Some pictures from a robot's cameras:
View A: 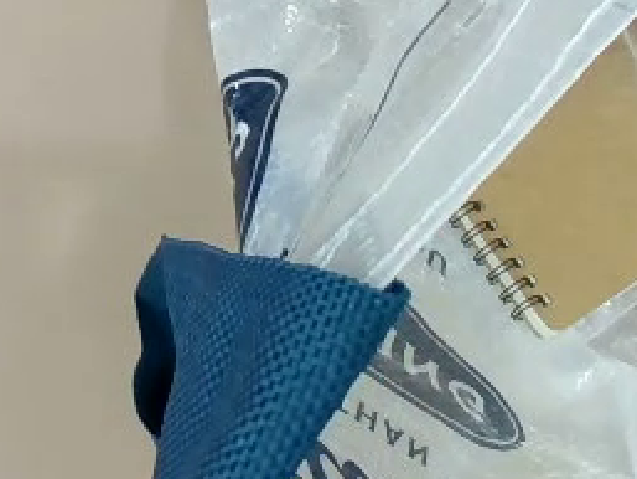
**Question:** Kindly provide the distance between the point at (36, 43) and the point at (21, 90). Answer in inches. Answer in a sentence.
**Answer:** It's about 0.8 in.

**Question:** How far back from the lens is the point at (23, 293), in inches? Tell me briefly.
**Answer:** About 13.6 in.

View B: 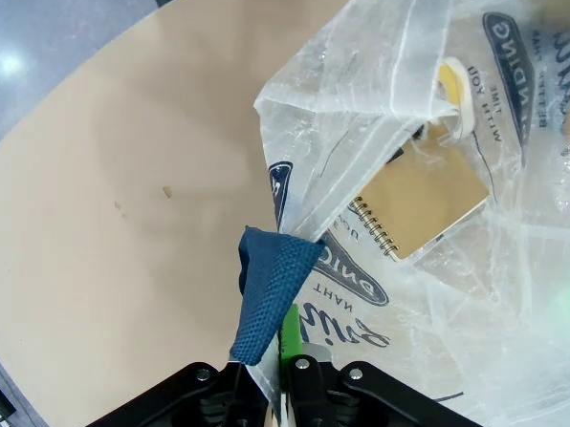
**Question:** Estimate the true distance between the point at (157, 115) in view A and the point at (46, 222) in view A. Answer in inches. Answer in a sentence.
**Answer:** The distance is about 2.4 in.

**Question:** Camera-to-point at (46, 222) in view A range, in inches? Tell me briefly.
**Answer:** Roughly 13.5 in from the viewpoint.

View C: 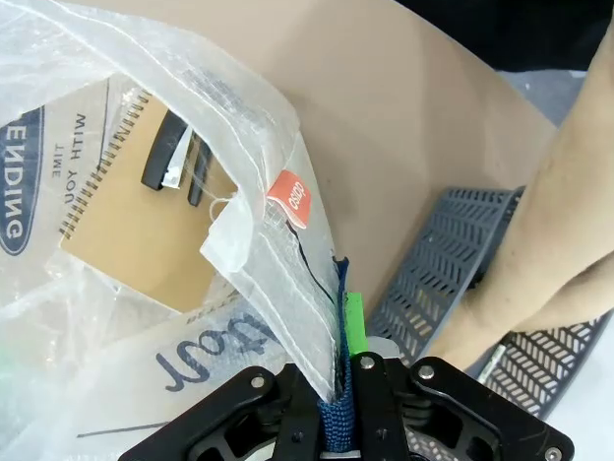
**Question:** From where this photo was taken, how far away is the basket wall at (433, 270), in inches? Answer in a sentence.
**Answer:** It's roughly 12.4 in from the lens.

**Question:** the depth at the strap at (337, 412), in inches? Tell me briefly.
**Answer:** About 3.3 in from the camera.

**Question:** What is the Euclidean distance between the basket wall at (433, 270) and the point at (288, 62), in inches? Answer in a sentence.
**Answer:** The distance is about 9.6 in.

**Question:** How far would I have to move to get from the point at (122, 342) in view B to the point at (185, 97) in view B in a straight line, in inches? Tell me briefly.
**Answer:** 11.1 in

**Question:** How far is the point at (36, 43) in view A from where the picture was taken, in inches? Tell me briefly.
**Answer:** 13.2 in, roughly.

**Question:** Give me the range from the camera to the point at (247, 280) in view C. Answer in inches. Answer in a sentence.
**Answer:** It's roughly 3.1 in from the lens.

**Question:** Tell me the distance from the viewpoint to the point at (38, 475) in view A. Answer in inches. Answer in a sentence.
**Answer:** That's 13.8 in.

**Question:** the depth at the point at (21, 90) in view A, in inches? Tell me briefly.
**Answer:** Roughly 13.3 in.

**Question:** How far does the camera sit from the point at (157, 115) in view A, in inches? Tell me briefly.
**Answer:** 13.6 in, roughly.

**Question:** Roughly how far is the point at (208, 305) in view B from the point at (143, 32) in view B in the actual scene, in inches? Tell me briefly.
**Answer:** approx 12.4 in

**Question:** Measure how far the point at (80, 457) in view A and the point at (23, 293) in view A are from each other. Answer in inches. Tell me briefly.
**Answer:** Just about 2.8 in.

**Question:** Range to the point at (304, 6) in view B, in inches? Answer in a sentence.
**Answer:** The depth is 13.4 in.

